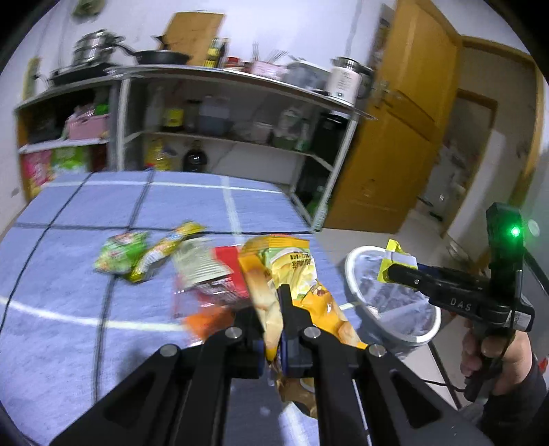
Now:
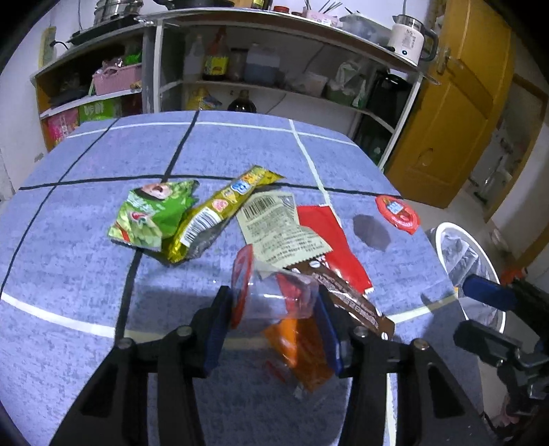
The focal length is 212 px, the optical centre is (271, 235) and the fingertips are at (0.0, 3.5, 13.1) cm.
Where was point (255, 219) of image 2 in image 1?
[185, 255]
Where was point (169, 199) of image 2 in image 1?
[132, 244]
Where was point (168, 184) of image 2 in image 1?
[131, 234]
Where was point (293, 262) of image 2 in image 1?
[200, 281]
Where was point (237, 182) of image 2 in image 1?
[174, 233]
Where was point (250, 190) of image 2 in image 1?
[183, 238]
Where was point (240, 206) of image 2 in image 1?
[177, 248]
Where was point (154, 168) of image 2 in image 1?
[121, 222]
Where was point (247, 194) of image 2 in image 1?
[181, 240]
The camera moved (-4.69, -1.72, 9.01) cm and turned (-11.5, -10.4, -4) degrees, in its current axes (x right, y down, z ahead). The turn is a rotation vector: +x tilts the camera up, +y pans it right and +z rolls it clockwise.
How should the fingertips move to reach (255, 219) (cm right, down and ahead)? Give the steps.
In image 1: (185, 255)
Lens distortion: too large to triangulate
Depth by eye ≈ 16.5 cm
Right of the camera = (x − centre x) × depth / focal length = (255 − 271) × 16.5 / 212 = -1.2 cm
Down from the camera = (y − centre y) × depth / focal length = (219 − 235) × 16.5 / 212 = -1.2 cm
Offset = (right, down, depth) − fingertips = (-1.2, -1.2, 16.5) − (0.0, 3.5, 13.1) = (-1.2, -4.7, 3.4) cm
Between the fingers? no
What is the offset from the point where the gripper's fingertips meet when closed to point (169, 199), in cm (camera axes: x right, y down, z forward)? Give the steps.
In image 1: (132, 244)
Lens distortion: too large to triangulate
Depth by eye ≈ 13.7 cm
Right of the camera ≈ -7.3 cm
Down from the camera ≈ -2.6 cm
Offset = (right, down, depth) − fingertips = (-7.3, -2.6, 13.7) − (0.0, 3.5, 13.1) = (-7.3, -6.1, 0.6) cm
Between the fingers? no
